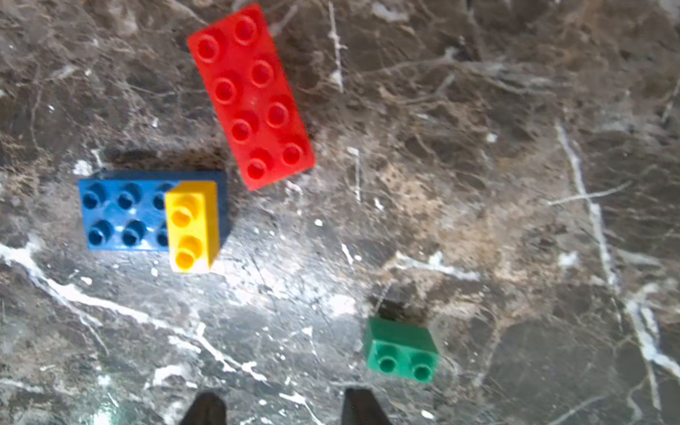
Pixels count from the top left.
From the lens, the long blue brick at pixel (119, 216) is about 16.0 centimetres away.
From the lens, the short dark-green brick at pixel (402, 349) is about 18.8 centimetres away.
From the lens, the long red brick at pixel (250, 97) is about 14.9 centimetres away.
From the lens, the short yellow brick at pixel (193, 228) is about 14.3 centimetres away.
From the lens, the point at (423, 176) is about 18.4 centimetres away.
